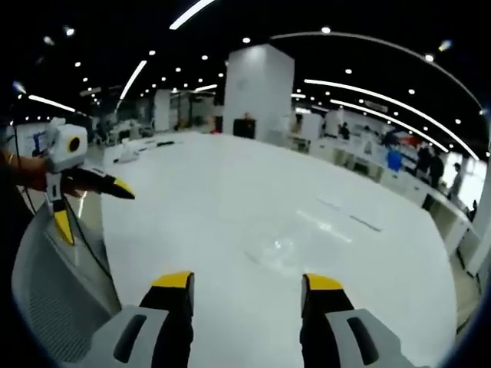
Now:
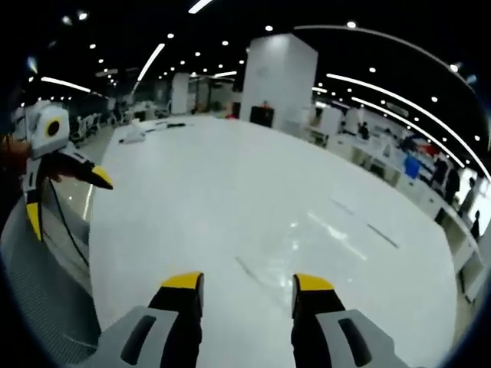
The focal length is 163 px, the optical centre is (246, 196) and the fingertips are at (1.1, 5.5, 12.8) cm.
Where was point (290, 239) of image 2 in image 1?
[283, 237]
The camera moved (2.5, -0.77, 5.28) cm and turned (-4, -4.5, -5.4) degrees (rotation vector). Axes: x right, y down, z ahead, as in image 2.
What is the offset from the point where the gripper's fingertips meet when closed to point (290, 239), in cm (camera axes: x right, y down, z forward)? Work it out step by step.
In image 1: (283, 237)
Lens distortion: small
With the camera's turn undone = (283, 237) rotated by (4, 4.5, 5.4) degrees = (292, 230)
Shift in y = 230 - 239 = -9 px, too small to triangulate
Estimated depth ≈ 28.9 cm
Right of the camera ≈ 8.3 cm
Down from the camera ≈ 8.0 cm
From the fingertips = (right, down, depth) - fingertips = (8.3, 8.0, 28.9) - (1.1, 5.5, 12.8) = (7.2, 2.5, 16.1) cm
If I closed now, would that point be between the fingertips? no
